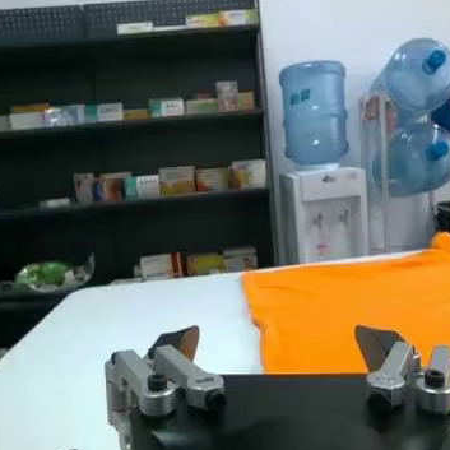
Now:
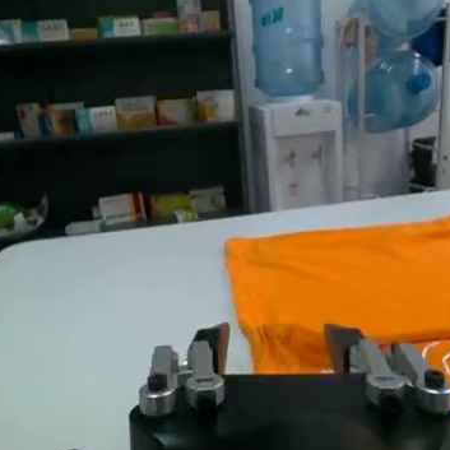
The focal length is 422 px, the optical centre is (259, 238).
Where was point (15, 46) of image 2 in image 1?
[78, 126]
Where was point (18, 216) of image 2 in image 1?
[68, 273]
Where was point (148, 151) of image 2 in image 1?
[187, 214]
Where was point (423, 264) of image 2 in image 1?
[422, 304]
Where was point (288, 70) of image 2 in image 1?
[315, 142]
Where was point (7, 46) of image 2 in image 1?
[71, 126]
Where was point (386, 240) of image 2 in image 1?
[393, 285]
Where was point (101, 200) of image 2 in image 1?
[142, 259]
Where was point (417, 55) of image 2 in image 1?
[436, 126]
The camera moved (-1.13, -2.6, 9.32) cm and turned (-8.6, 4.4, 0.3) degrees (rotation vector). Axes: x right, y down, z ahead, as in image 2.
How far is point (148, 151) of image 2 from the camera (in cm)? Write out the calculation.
Same point in image 1: (187, 214)
Lens distortion: small
Without the rotation = (187, 214) rotated by (8.6, -4.4, -0.3) degrees = (151, 149)
Disparity in x = 151 - 148 = 3 px, too small to triangulate
Estimated depth ~ 175.9 cm
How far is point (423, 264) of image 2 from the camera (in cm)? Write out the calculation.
Same point in image 1: (422, 304)
Lens distortion: small
Without the rotation = (422, 304) rotated by (8.6, -4.4, -0.3) degrees = (384, 238)
Disparity in x = 384 - 423 = -39 px
Pixels from centre = 384 - 259 = 125 px
Depth = (focal length * move right - pixels from centre * move ahead) / disparity = (422 * (-1.13) - 125 * 9.32) / (-39) = (-476.86 - 1165) / (-39) = -1641.86 / (-39) = 42.1 cm
